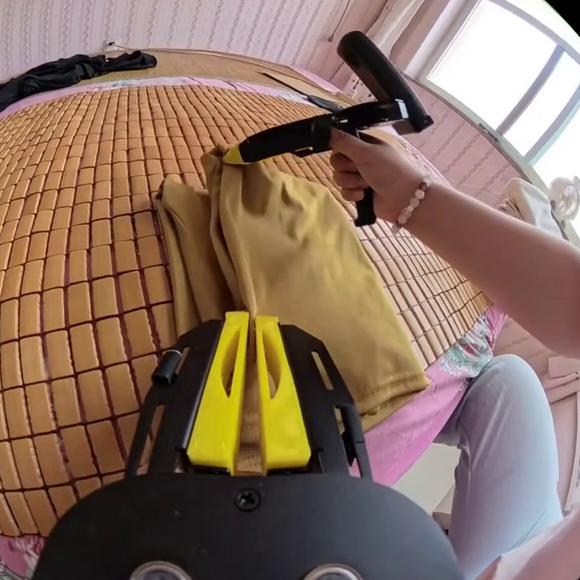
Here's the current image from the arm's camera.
Who's farther from the camera here, the spot at (93, 446) or the spot at (139, 225)? Answer: The spot at (139, 225).
Tell me the distance between the spot at (164, 184) and the spot at (93, 446). Answer: 0.27m.
What depth does the camera see the spot at (212, 298) at? Answer: 0.19m.
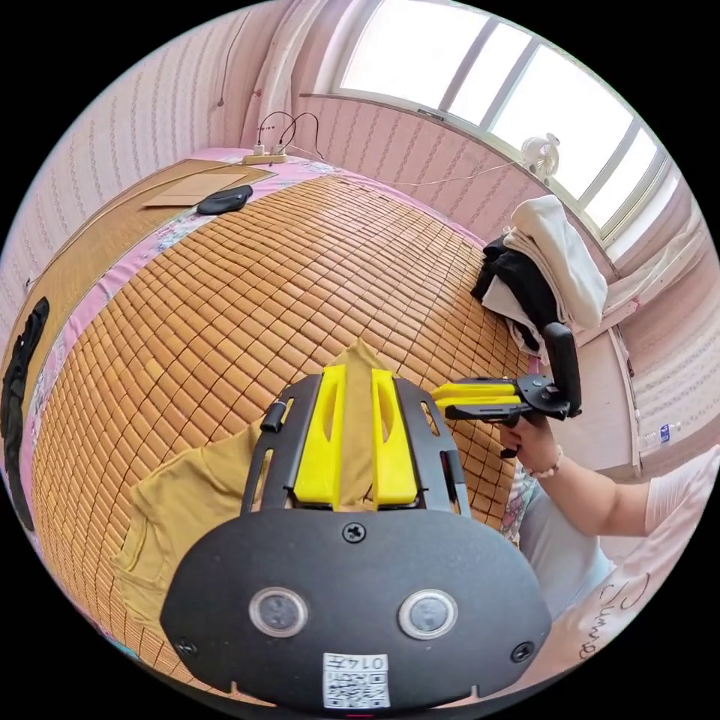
Who's farther from the camera here, the spot at (472, 424) or the spot at (455, 334)? Answer: The spot at (455, 334).
Tell me the distance between the spot at (299, 287) and the spot at (200, 457). Answer: 0.31m.
What depth does the camera see the spot at (412, 286) at? Answer: 0.43m.
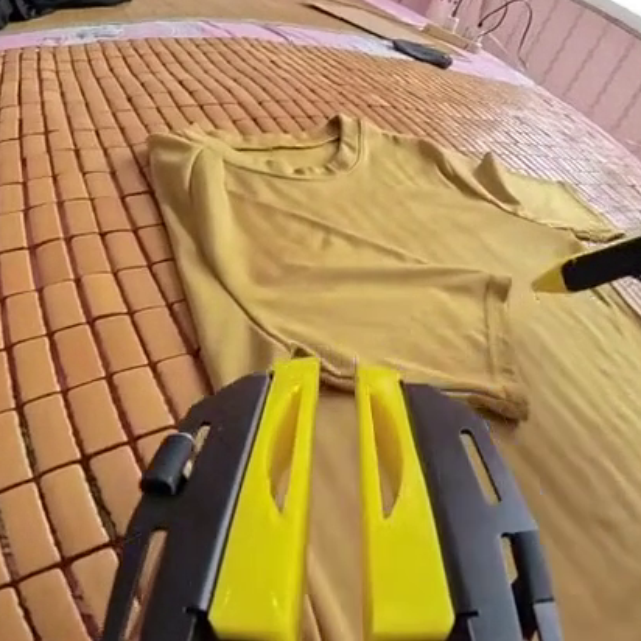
Who's farther from the camera here, the spot at (609, 318) or the spot at (336, 27)? Answer: The spot at (336, 27).
Tell me the distance between the spot at (464, 13) and the spot at (464, 128). Answer: 1.64m.
What depth does the camera see the spot at (464, 128) at? Answer: 0.65m.
